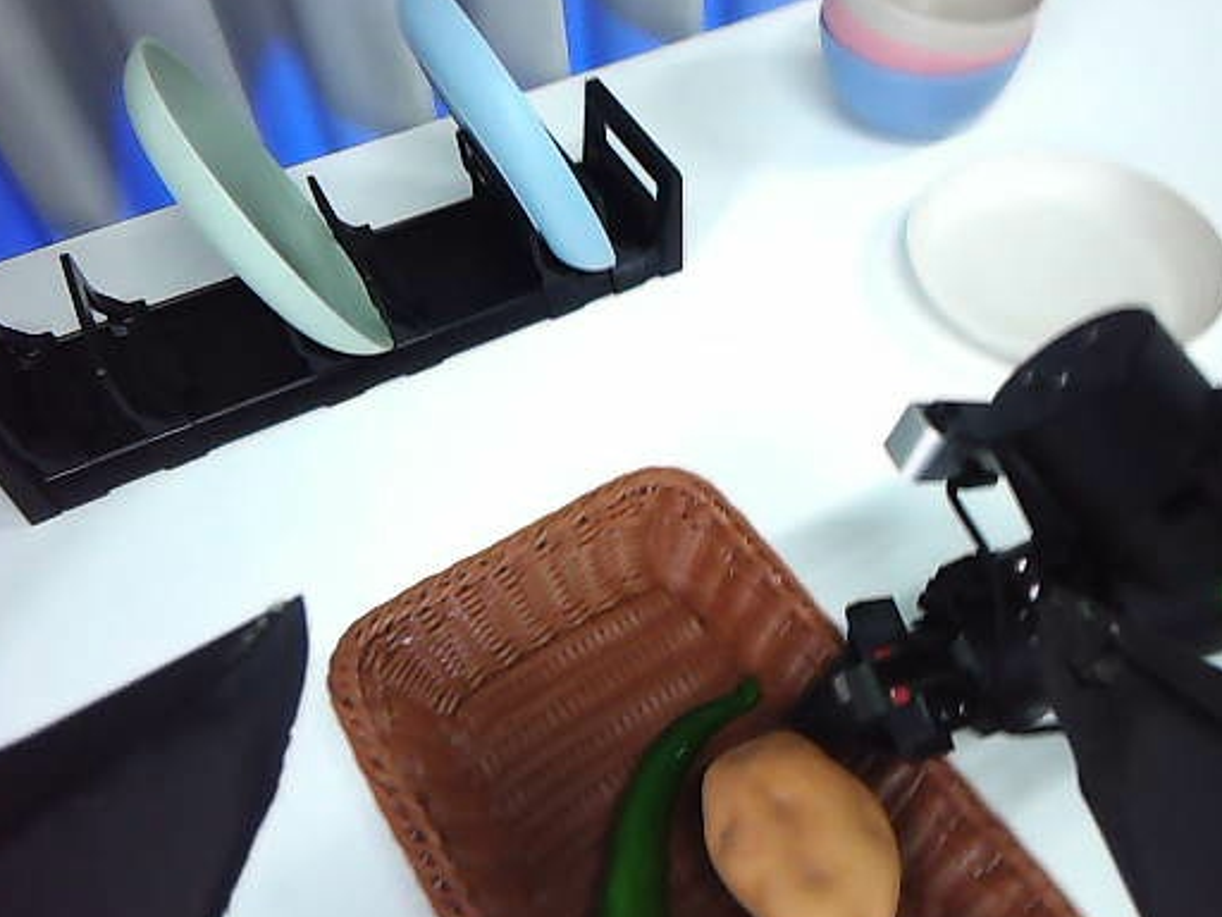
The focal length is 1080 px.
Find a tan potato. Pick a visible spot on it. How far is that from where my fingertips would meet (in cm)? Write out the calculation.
Where the fingertips would meet: at (688, 672), depth ≈ 12.3 cm
Tan potato: at (800, 841), depth ≈ 40.0 cm
Forward = object depth − fingertip depth = 40.0 − 12.3 = 27.7 cm
Right of the fingertips ≈ 4.4 cm
Down from the fingertips ≈ 12.8 cm
Total distance = √(forward² + right² + down²) = √(27.7² + 4.4² + 12.8²) = 30.8 cm
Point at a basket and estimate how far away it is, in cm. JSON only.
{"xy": [504, 691], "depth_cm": 52.2}
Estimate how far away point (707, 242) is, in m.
0.731
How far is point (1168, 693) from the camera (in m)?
0.105
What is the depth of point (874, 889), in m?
0.395
